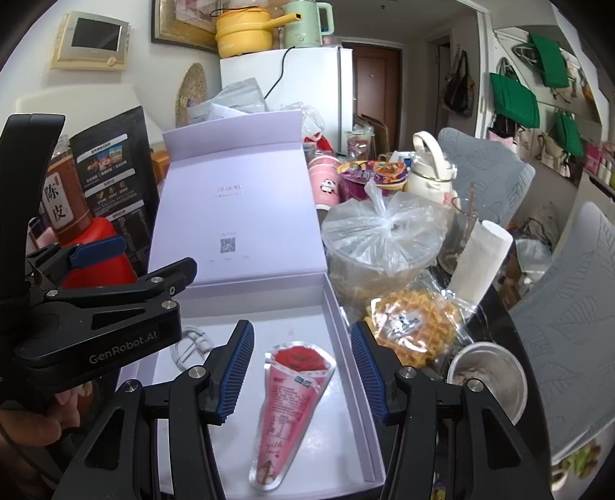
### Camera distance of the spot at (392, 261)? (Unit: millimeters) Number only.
231

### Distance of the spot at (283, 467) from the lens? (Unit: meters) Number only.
0.135

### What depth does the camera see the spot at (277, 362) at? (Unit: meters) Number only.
0.224

